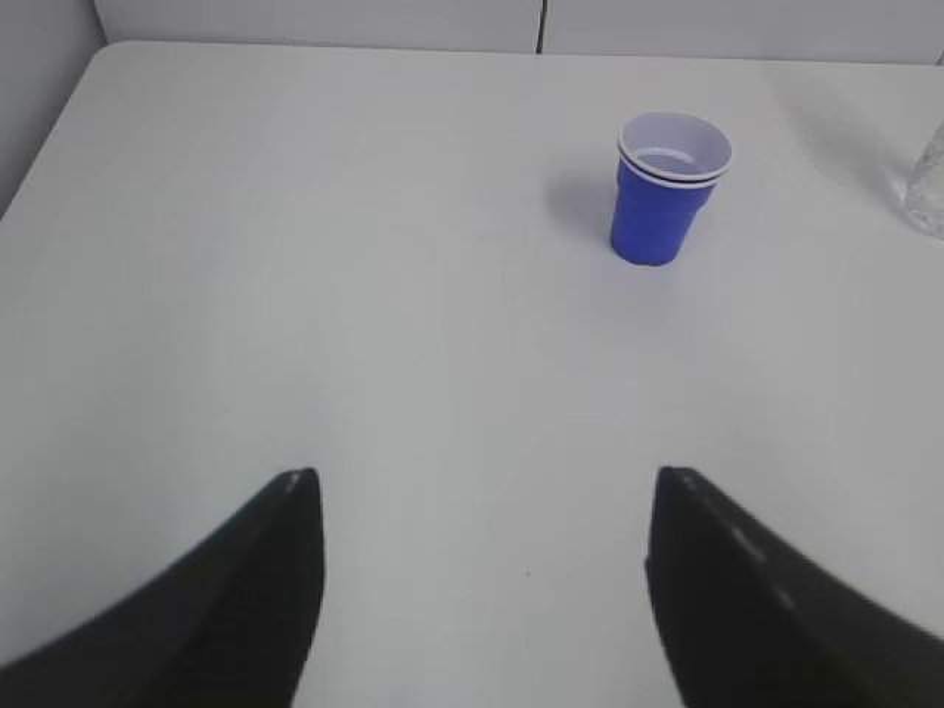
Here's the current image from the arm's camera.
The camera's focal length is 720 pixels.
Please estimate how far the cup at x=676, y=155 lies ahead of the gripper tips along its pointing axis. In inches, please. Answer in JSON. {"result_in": 16.4}
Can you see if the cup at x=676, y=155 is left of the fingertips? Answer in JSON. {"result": false}
